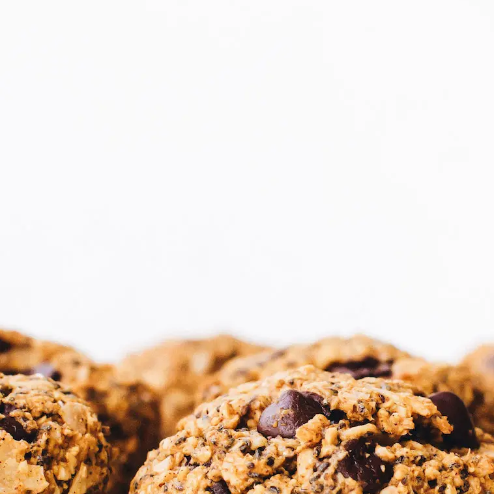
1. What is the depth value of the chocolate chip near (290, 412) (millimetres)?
265 millimetres.
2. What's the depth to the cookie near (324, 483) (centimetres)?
25.7 centimetres.
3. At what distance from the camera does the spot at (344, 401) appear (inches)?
10.6 inches.
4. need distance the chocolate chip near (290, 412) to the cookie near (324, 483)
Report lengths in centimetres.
1.6 centimetres.
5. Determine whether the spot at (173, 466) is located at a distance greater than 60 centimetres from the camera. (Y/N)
N.
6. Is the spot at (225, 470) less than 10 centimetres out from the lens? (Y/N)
N.
